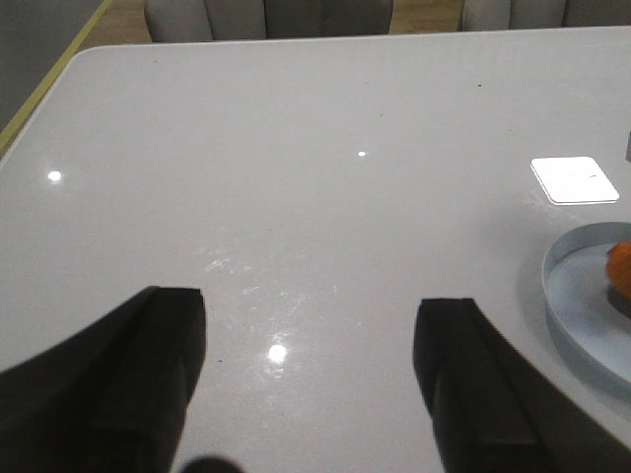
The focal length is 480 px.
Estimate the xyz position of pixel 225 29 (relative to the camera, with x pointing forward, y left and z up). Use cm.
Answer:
(104.8, 19.6, 40.0)

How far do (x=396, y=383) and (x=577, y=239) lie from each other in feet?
0.76

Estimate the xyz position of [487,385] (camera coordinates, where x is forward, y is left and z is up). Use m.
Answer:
(0.079, -0.028, -0.028)

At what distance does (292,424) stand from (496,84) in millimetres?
558

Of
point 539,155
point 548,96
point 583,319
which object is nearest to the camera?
point 583,319

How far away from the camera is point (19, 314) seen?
438mm

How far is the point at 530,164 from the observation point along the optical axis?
56.5 centimetres

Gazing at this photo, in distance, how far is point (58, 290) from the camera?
457 mm

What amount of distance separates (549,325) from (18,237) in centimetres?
52.2

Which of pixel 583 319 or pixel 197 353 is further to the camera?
pixel 583 319

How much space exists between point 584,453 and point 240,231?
455mm

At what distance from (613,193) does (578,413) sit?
1.746 ft

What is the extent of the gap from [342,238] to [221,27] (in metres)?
0.73

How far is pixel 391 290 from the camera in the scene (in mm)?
442

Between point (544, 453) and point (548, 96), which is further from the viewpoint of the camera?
point (548, 96)

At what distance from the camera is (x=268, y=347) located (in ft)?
1.32

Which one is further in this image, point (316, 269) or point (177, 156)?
point (177, 156)

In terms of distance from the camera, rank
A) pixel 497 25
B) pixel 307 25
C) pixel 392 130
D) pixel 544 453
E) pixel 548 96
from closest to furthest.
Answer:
pixel 544 453 → pixel 392 130 → pixel 548 96 → pixel 497 25 → pixel 307 25

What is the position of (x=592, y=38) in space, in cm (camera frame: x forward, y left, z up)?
(79.0, -44.7, 28.5)

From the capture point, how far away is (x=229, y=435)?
1.159 feet

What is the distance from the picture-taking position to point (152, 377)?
82 mm

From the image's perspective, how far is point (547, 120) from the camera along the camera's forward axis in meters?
0.63

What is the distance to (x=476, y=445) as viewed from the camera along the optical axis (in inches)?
2.73
